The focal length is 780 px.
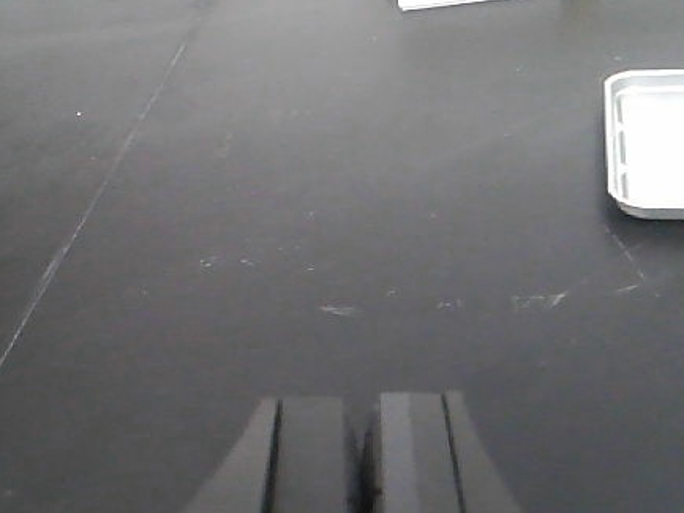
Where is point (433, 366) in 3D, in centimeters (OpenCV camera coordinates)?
(3.6, 4.4, 30.6)

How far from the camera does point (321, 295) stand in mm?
353

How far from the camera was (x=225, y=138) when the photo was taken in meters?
0.49

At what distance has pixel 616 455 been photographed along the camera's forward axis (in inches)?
10.28

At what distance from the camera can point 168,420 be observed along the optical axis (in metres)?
0.30

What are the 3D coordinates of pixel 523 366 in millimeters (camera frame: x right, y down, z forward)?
(70, 43, 298)

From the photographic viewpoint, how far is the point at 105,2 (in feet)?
2.49

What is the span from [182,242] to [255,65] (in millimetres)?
224

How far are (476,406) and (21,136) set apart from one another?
0.40 meters

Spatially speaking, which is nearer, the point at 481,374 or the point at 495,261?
the point at 481,374

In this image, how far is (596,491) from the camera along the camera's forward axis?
0.25 metres

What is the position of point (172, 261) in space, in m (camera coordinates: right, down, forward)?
(-0.084, 0.003, 0.393)

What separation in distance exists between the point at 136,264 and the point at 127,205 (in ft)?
0.20

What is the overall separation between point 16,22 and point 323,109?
1.316ft

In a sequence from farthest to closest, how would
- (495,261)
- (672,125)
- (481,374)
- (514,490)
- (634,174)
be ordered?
(672,125)
(634,174)
(495,261)
(481,374)
(514,490)

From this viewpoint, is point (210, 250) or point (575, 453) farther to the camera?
point (210, 250)

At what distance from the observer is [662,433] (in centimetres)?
26.5

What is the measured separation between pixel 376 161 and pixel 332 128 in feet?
0.18

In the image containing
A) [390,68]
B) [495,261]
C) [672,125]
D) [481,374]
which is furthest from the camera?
[390,68]

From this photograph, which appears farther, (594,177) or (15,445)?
(594,177)

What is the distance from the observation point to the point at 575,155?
1.359ft

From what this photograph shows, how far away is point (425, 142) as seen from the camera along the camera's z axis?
1.478 ft

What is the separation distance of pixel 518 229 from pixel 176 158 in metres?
0.22
